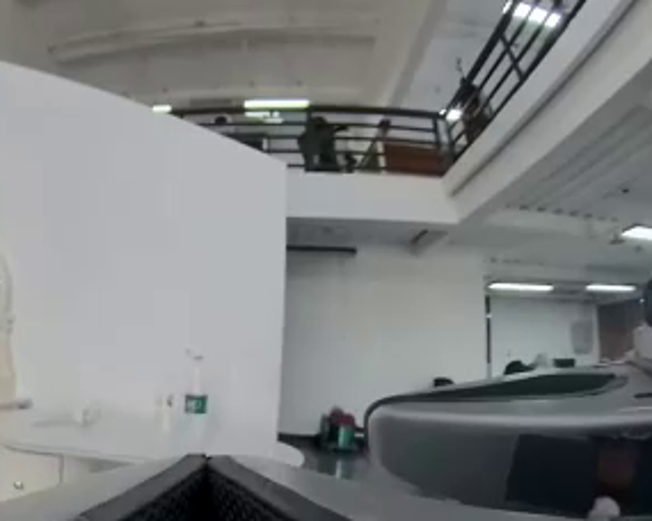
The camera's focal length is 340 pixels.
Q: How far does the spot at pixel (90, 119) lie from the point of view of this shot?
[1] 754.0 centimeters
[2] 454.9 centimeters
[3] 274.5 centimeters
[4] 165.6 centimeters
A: 4
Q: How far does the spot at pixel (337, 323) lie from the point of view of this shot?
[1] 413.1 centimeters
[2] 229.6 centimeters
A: 1
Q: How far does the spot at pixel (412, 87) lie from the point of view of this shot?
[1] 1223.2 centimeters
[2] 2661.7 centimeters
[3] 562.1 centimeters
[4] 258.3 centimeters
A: 3
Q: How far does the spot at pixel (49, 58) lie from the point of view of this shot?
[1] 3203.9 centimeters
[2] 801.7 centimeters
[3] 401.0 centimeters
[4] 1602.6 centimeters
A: 3
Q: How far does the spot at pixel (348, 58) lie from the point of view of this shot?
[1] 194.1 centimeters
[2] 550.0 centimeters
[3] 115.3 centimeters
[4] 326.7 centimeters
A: 2
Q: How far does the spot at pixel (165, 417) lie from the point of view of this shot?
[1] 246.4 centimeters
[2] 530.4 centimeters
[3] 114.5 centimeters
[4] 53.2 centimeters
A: 3
